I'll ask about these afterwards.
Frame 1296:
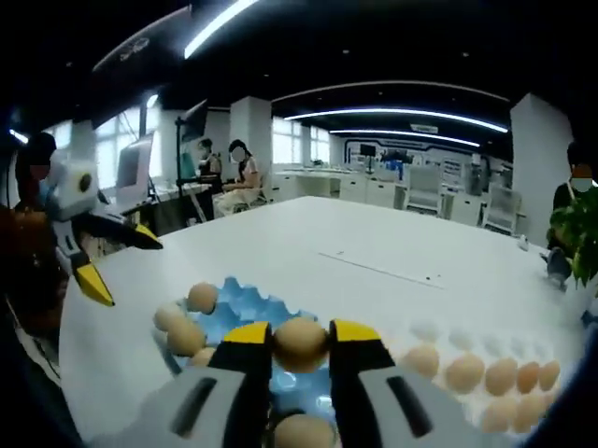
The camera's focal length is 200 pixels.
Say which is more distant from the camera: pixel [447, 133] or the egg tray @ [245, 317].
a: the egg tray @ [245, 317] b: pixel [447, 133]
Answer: b
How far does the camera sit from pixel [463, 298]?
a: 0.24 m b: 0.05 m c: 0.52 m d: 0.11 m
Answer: a
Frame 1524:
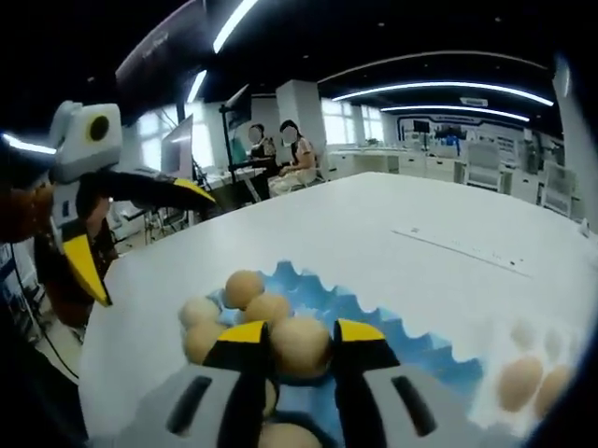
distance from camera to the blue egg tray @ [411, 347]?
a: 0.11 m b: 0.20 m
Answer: a
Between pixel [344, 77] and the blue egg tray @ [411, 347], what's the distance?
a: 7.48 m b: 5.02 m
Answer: b
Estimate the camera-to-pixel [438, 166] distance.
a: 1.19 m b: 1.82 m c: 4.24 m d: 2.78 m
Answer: b
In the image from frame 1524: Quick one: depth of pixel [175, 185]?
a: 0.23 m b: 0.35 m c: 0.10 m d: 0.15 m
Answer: d
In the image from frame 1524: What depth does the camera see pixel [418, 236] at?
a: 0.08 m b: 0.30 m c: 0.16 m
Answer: b
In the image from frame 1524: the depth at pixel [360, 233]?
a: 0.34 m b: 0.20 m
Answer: a
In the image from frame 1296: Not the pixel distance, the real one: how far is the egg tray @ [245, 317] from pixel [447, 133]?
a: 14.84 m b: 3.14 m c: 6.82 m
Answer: c
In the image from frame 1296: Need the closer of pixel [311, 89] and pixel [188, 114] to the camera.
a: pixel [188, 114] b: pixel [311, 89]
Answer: a
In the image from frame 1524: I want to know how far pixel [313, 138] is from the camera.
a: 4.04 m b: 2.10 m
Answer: a
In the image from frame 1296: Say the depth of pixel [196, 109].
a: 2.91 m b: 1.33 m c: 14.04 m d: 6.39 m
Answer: b
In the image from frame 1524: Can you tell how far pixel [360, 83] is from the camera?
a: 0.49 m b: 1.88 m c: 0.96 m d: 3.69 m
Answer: d
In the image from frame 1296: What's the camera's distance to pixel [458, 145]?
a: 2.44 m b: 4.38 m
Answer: b
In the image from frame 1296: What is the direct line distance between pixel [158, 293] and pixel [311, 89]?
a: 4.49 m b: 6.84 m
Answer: a
